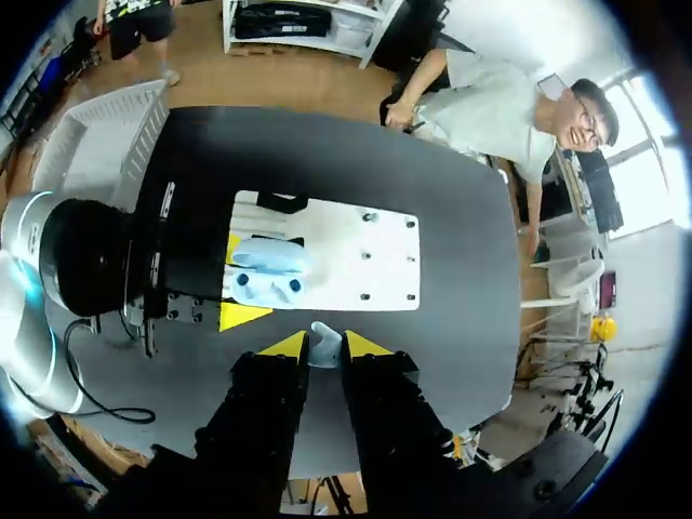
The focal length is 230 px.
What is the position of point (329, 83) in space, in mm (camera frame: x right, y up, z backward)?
(-32, 1224, -1331)

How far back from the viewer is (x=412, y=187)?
0.397 metres

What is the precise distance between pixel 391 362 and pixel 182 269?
305 millimetres

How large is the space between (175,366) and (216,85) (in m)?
1.675

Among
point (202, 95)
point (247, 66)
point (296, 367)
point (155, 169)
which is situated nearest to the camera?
point (296, 367)

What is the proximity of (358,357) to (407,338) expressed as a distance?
0.963 feet

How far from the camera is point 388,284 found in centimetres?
34.2

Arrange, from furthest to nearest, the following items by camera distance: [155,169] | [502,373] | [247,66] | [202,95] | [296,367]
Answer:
[247,66] > [202,95] > [502,373] > [155,169] > [296,367]

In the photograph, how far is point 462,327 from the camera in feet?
1.238

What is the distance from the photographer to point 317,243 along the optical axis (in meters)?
0.324

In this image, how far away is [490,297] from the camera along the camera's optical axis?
411mm

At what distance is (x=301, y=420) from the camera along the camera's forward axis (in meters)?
0.278

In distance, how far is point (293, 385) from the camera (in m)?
0.073

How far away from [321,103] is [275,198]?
1338mm

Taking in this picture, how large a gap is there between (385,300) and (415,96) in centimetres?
68.5

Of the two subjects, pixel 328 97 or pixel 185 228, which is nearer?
pixel 185 228

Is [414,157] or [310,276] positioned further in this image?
[414,157]

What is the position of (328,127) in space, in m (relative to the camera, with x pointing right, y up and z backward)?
(-0.010, 0.230, -0.375)

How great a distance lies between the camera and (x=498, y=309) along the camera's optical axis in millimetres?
416

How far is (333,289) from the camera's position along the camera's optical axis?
0.319 meters

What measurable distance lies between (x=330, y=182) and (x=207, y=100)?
140.9cm

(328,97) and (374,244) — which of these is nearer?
(374,244)

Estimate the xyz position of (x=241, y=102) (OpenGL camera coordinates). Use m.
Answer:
(-0.582, 0.953, -1.137)
